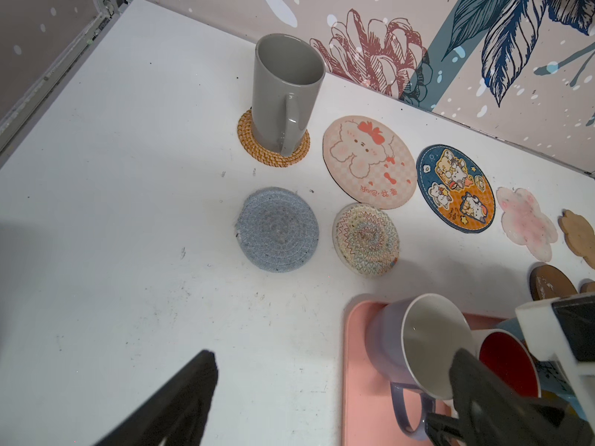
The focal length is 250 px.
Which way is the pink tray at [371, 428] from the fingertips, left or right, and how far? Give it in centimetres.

4.3 centimetres right.

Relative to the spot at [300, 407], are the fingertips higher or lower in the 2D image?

Higher.

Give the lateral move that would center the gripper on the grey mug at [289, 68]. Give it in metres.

0.054 metres left.

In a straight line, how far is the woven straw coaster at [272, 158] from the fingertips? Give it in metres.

0.309 metres.

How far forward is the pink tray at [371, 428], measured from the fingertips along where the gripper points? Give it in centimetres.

8.3 centimetres.

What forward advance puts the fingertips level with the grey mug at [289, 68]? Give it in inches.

12.1 inches.

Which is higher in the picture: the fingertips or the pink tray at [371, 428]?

The fingertips.

